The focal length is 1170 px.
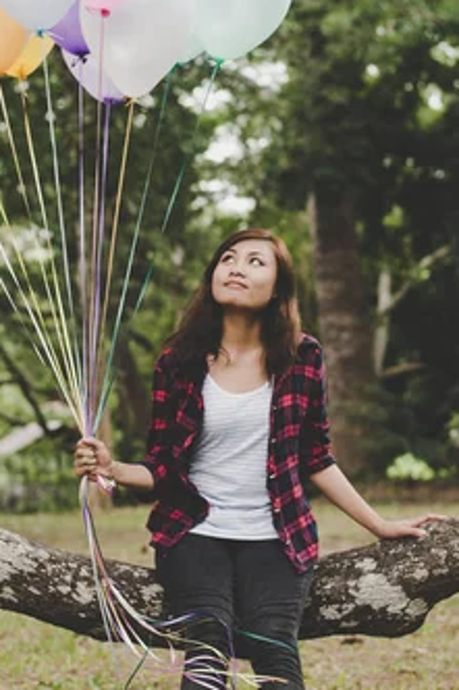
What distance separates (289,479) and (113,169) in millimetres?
7671

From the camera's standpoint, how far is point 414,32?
556 inches

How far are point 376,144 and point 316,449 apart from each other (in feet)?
38.9

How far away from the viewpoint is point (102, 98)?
149 inches

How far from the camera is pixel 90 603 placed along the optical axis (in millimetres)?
3439

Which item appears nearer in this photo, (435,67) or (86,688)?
(86,688)

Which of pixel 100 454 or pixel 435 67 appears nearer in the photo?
pixel 100 454

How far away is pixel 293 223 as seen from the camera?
16458mm

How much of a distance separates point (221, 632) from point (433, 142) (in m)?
12.3

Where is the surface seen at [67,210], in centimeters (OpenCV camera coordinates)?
(-165, -136, 1180)

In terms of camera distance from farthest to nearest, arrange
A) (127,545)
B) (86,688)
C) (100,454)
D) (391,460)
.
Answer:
(391,460), (127,545), (86,688), (100,454)

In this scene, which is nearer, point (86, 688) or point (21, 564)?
point (21, 564)

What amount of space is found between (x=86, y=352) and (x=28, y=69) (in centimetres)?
115

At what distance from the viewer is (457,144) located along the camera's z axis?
14.5 metres

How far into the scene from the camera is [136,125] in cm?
1074

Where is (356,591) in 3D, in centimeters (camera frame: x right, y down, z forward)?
(37, 72, 350)

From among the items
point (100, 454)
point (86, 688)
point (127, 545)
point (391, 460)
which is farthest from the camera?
point (391, 460)

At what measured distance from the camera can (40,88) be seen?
33.3ft

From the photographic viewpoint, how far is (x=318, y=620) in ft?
11.6

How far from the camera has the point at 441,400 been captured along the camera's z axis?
14562 millimetres

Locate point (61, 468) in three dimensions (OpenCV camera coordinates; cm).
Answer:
(-275, 201, 1924)

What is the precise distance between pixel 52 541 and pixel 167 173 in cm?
352

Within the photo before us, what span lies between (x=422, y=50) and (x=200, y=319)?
12.0 meters
